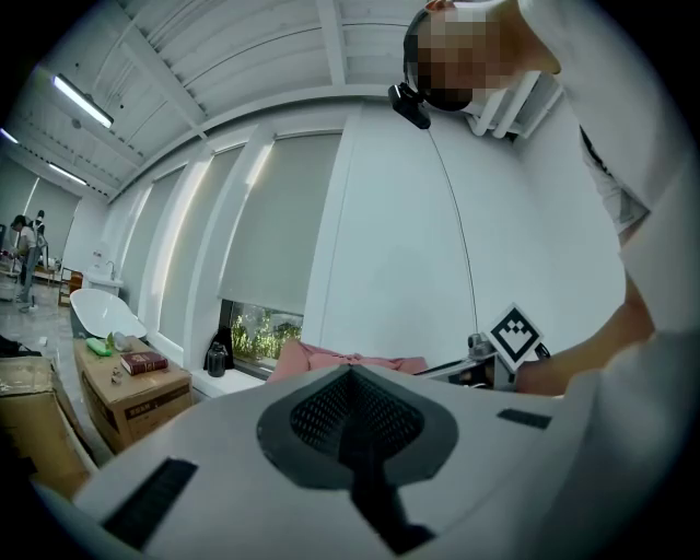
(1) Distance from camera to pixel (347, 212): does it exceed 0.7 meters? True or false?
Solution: true
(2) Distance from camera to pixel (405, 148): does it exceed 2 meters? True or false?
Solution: false
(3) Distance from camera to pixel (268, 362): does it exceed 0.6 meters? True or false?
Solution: true
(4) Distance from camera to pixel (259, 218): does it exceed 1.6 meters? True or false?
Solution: false
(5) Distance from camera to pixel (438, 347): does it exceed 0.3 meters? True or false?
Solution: true
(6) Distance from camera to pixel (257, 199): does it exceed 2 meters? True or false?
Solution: false
